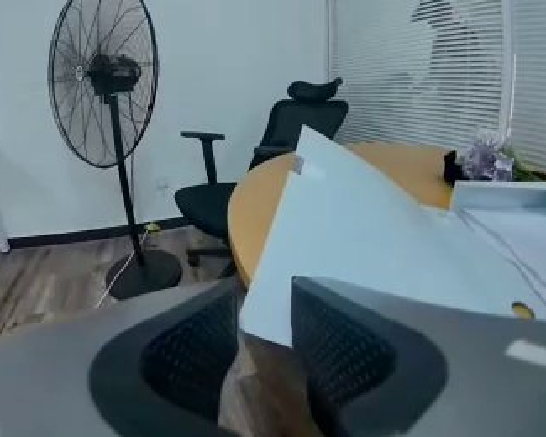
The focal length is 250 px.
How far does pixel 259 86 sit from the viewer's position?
4.892 ft

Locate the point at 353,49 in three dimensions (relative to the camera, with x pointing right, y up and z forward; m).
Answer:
(0.488, 0.963, 1.219)

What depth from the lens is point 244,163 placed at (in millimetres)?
1697

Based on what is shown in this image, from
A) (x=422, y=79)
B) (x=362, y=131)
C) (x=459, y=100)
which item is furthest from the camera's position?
(x=362, y=131)

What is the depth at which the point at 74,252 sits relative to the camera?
1417 millimetres

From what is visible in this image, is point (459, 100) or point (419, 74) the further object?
point (419, 74)

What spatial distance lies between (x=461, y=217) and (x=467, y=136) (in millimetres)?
739

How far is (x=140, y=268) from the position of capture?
1.290 metres

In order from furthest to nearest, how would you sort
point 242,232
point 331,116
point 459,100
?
1. point 331,116
2. point 459,100
3. point 242,232

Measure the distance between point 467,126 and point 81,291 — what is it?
6.405ft

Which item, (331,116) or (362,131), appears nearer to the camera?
(331,116)

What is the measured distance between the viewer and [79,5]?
1.950ft

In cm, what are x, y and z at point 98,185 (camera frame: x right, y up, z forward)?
(-110.4, 16.3, 140.2)

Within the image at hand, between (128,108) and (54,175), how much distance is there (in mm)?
842

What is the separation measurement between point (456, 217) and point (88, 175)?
176.0 cm

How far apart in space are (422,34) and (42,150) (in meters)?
2.142

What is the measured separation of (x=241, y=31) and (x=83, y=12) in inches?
37.92

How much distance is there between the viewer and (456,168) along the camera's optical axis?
0.475m

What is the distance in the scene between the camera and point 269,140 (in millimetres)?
1408

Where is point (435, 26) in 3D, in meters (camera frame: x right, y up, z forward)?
(0.713, 0.771, 0.760)

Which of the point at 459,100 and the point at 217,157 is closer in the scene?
the point at 459,100

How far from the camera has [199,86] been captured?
4.469 feet

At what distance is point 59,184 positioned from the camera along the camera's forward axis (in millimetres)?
1290
